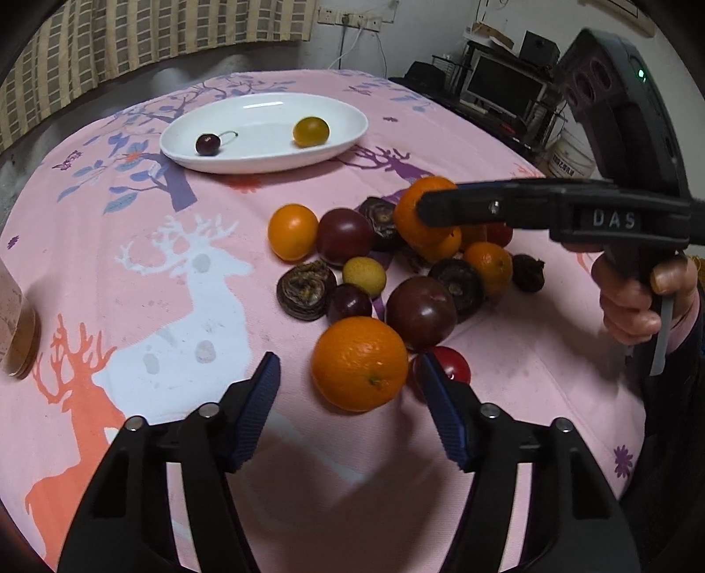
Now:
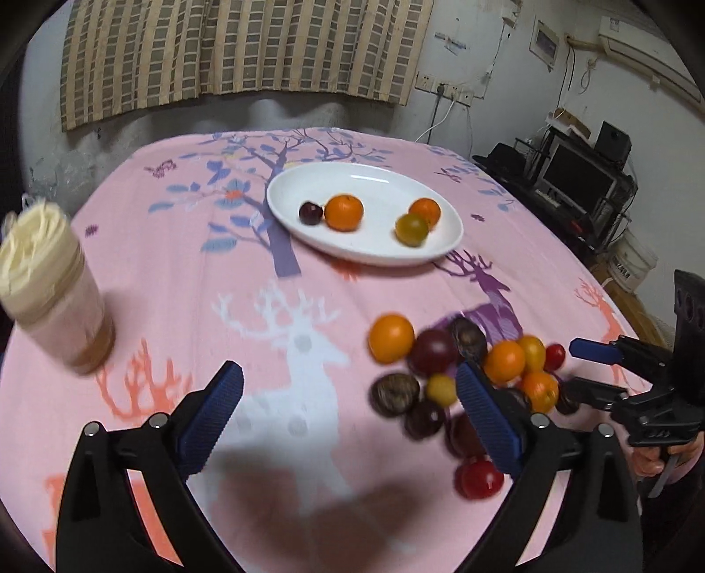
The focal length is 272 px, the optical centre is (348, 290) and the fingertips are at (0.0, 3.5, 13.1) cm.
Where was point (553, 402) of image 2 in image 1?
[507, 274]
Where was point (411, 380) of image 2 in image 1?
[321, 269]
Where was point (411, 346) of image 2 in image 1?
[316, 233]
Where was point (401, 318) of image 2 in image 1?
[298, 206]
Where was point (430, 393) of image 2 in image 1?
[348, 279]
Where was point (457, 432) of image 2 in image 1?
[392, 317]
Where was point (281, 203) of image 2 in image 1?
[175, 145]
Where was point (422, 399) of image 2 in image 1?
[337, 285]
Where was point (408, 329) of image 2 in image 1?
[309, 217]
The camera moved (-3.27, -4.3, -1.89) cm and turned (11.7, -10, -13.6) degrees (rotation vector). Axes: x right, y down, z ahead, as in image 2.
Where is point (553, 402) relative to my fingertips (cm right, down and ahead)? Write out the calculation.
Same point in image 1: (507, 274)
Lens distortion: too large to triangulate
Depth by eye ≈ 16.6 cm
Right of the camera ≈ 17.3 cm
Down from the camera ≈ 9.5 cm
Offset = (right, down, depth) - fingertips = (17.3, 9.5, 16.6) - (0.0, 3.5, 13.1) = (17.3, 6.0, 3.5) cm
Is that point where the fingertips would close? no
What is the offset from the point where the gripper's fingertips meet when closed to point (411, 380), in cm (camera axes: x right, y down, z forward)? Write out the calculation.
Same point in image 1: (321, 269)
Lens distortion: too large to triangulate
Depth by eye ≈ 17.9 cm
Right of the camera ≈ 4.4 cm
Down from the camera ≈ 6.3 cm
Offset = (right, down, depth) - fingertips = (4.4, 6.3, 17.9) - (0.0, 3.5, 13.1) = (4.4, 2.8, 4.8) cm
Is that point where the fingertips would close? no
